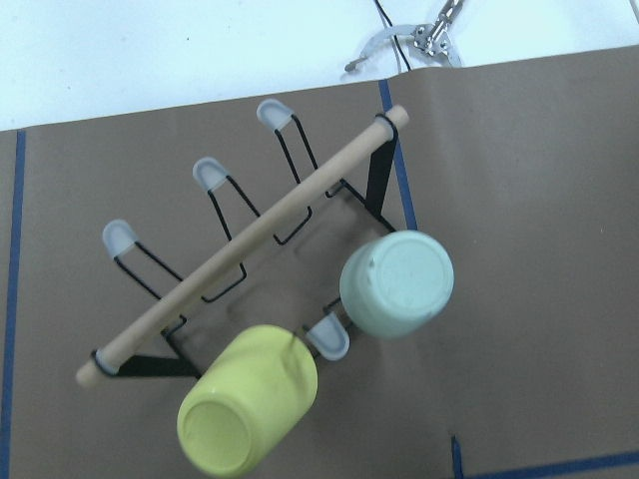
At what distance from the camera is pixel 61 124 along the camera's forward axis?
50.7 centimetres

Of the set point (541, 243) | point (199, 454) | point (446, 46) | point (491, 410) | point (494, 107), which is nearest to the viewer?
point (199, 454)

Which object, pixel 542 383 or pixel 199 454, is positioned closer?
pixel 199 454

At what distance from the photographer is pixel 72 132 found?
1.655 ft

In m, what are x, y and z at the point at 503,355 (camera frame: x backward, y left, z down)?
(-0.429, -0.170, 0.105)

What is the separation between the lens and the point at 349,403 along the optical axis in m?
0.42

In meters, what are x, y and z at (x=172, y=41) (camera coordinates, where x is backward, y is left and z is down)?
(-0.662, 0.211, -0.287)

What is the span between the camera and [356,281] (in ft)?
1.02

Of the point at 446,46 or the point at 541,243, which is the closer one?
the point at 541,243

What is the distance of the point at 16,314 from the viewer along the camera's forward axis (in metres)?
0.45

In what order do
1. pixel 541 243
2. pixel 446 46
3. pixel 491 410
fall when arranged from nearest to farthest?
pixel 491 410
pixel 541 243
pixel 446 46

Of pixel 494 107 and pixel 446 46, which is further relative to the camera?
pixel 446 46

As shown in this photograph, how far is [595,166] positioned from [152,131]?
1.535ft

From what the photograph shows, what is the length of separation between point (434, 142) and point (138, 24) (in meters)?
0.47

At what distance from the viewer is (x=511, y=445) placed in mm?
408

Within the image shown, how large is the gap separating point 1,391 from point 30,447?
0.06 m

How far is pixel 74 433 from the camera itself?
0.42 m

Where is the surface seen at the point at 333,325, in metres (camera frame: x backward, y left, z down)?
(-0.291, -0.009, 0.052)

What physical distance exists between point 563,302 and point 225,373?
0.33 metres

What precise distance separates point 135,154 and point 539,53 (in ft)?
1.80

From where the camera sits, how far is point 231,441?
10.69 inches

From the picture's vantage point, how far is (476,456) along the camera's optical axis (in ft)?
1.33

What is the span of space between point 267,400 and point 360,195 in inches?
9.88
